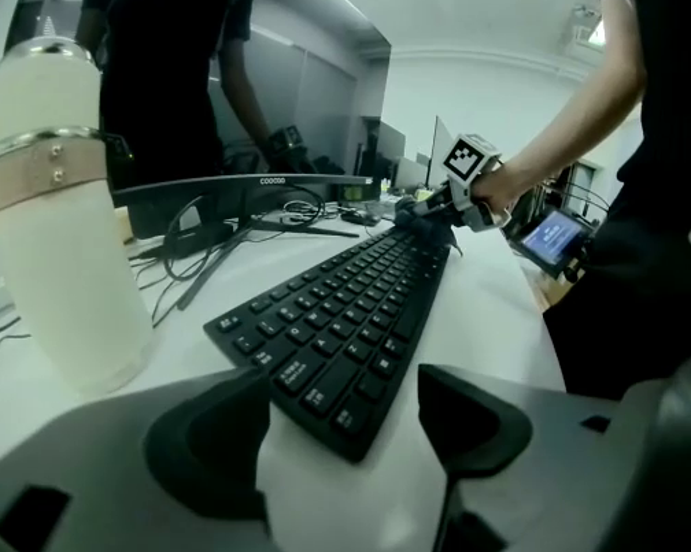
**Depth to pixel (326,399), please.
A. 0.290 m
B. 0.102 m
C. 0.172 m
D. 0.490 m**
B

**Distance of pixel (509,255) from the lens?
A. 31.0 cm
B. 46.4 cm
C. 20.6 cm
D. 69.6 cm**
B

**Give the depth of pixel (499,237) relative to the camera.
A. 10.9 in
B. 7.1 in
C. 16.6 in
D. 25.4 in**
D

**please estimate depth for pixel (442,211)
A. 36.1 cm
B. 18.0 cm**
A

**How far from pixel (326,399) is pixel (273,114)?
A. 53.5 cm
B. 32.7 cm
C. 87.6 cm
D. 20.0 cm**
B

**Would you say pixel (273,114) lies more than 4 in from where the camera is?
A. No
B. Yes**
B

